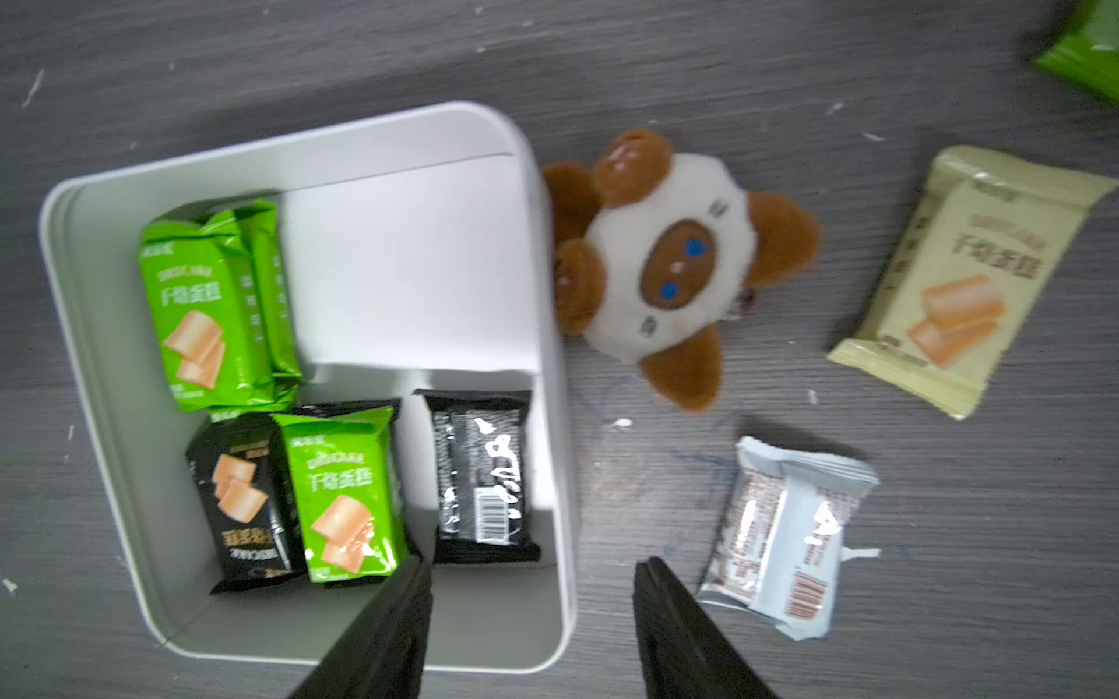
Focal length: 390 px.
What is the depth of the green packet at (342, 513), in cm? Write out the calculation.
Physical size ≈ 6.7 cm
Edges: (333, 417), (349, 579)
Size in the image = sqrt((349 - 333)^2 + (579 - 417)^2) = 163 px
Depth = focal length * physical size / size in the image = 390 * 6.7 / 163 = 16.0 cm
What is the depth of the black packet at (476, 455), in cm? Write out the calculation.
Physical size ≈ 7.7 cm
Edges: (472, 391), (483, 562)
Size in the image = sqrt((483 - 472)^2 + (562 - 391)^2) = 171 px
Depth = focal length * physical size / size in the image = 390 * 7.7 / 171 = 17.6 cm
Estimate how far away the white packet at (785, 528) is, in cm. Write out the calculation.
Physical size ≈ 7.0 cm
Edges: (757, 612), (811, 452)
Size in the image = sqrt((811 - 757)^2 + (612 - 452)^2) = 169 px
Depth = focal length * physical size / size in the image = 390 * 7.0 / 169 = 16.2 cm
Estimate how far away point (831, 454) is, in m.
0.171
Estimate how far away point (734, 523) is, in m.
0.172
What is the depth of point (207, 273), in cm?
16.3
